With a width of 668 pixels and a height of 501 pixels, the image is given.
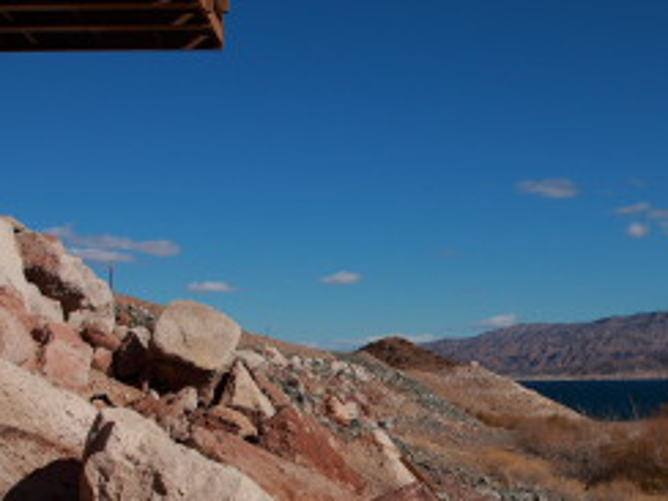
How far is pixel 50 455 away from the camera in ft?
20.1

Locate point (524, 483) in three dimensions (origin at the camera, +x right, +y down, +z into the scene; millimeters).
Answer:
(3093, 3779, 15623)

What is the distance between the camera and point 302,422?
8365mm

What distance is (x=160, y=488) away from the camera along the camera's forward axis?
5330 millimetres

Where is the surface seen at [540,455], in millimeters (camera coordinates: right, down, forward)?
(4461, 4427, 20771)

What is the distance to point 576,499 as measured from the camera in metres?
14.8

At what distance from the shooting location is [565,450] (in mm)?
21025

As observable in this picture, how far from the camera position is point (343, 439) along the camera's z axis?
11.2 meters

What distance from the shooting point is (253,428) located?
26.5ft

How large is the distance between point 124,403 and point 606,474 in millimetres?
13256

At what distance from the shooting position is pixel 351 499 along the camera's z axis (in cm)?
776

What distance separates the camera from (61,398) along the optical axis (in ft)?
21.1

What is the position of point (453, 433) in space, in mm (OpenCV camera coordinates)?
(2644, 4059, 21510)
